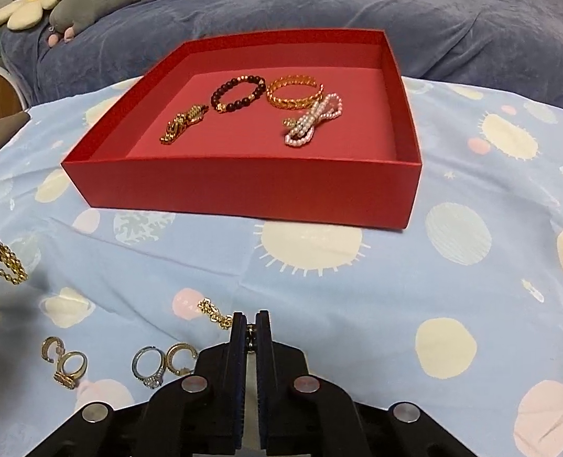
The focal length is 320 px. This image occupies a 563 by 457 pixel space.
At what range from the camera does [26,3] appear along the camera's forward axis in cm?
74.2

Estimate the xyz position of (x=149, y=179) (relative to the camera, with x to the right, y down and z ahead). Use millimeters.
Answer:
(-83, -32, 192)

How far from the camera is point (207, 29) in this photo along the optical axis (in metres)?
0.70

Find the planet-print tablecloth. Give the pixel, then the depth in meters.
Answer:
(486, 316), 0.147 meters

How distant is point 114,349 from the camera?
0.15 m

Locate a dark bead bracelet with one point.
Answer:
(237, 93)

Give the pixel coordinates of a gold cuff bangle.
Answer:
(294, 91)

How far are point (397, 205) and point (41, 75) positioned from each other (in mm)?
1277

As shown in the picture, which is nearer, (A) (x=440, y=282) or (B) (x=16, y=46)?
(A) (x=440, y=282)

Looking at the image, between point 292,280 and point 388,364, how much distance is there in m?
0.07

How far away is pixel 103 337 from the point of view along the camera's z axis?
0.16 metres

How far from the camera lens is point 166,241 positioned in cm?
20.0

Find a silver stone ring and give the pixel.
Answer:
(148, 366)

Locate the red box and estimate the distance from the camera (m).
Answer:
(239, 190), 0.186 m

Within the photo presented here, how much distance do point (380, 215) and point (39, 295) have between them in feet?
0.76

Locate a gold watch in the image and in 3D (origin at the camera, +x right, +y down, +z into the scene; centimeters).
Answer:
(184,122), at (-8.9, -10.0, 28.3)

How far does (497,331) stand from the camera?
140mm

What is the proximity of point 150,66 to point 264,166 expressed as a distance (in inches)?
32.62

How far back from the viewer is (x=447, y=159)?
22.2 cm

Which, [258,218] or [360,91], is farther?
[360,91]

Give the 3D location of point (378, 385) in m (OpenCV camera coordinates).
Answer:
(0.047, 0.072, 0.133)

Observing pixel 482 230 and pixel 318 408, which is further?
pixel 482 230

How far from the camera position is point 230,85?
0.33 meters
